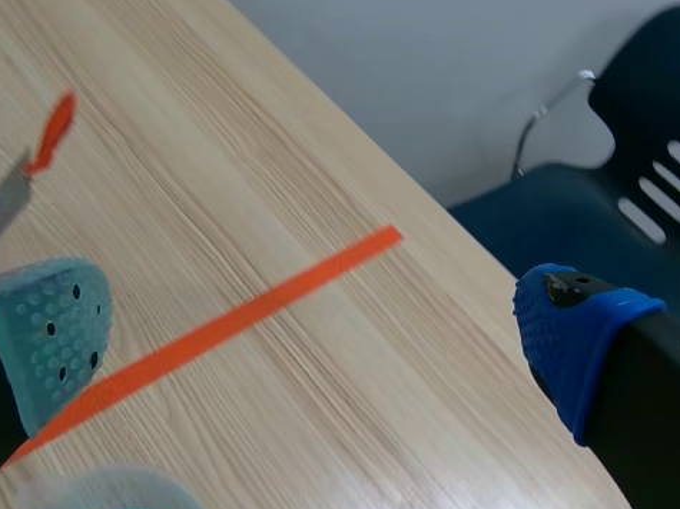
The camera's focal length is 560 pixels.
further back: pixel column 667, row 228 or pixel column 30, row 103: Pixel column 667, row 228
pixel column 211, row 208 distance from lens: 20 inches
direct distance pixel column 420, row 55–pixel column 667, row 228: 24 inches
farther item, pixel column 664, row 20 vs pixel column 25, row 463: Pixel column 664, row 20
distance camera to pixel column 402, row 309: 19 inches
depth reading for pixel column 420, row 55: 40 inches
pixel column 211, row 208 → pixel column 664, row 20 length: 33 inches
